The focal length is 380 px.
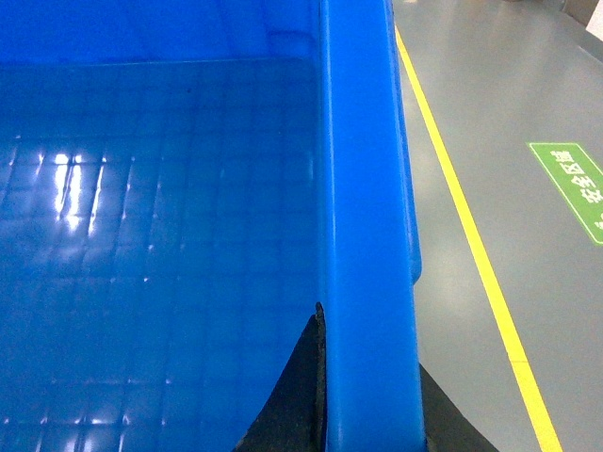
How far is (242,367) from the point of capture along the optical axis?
214 mm

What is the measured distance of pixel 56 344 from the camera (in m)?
0.225

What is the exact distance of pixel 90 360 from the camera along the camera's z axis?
0.220 m

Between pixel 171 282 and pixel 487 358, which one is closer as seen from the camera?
pixel 171 282

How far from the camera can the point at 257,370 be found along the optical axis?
0.700ft

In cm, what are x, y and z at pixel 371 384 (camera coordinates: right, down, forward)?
(1.1, 2.6, 6.4)

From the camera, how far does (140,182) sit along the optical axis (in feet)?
0.845

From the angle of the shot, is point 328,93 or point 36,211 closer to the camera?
point 328,93

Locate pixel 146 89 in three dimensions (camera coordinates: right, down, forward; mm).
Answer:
(-120, -107, 279)

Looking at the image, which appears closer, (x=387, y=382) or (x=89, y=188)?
(x=387, y=382)

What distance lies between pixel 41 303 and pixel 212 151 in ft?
0.475

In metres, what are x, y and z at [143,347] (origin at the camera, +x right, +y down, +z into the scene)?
(-0.096, 0.067, 0.220)

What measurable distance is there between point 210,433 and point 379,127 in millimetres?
193

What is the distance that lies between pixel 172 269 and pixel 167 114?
0.117 m

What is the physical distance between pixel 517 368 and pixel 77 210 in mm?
1262

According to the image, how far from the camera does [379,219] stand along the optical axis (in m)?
0.072

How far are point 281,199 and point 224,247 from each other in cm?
4.8

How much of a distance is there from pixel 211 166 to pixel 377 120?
0.648 feet

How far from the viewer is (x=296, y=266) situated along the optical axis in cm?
23.4

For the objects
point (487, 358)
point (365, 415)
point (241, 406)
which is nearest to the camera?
point (365, 415)

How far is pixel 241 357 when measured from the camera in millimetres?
216

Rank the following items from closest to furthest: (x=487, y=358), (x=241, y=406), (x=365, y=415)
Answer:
(x=365, y=415) → (x=241, y=406) → (x=487, y=358)

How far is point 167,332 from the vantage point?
22.2 centimetres
